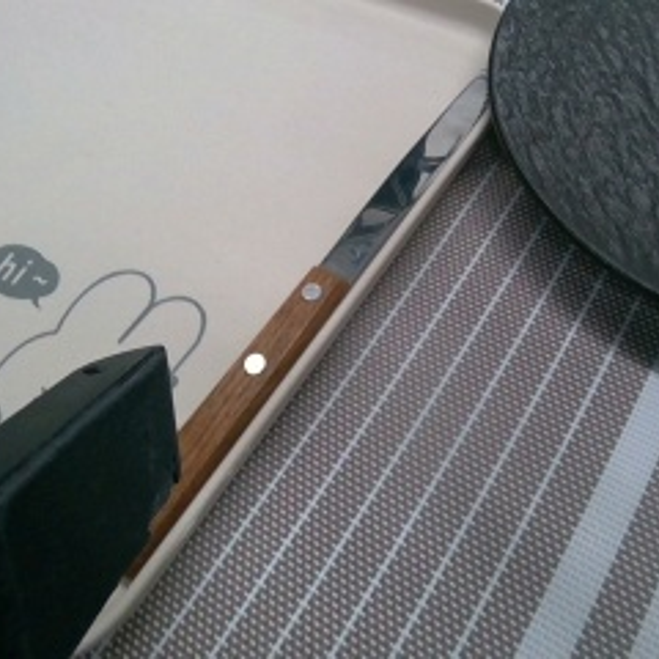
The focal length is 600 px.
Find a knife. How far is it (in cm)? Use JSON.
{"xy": [223, 418], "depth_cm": 16.3}
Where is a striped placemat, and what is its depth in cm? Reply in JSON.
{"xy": [501, 501], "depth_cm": 15.8}
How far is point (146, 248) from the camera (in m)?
0.204
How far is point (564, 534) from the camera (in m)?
0.153
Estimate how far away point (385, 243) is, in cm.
18.8
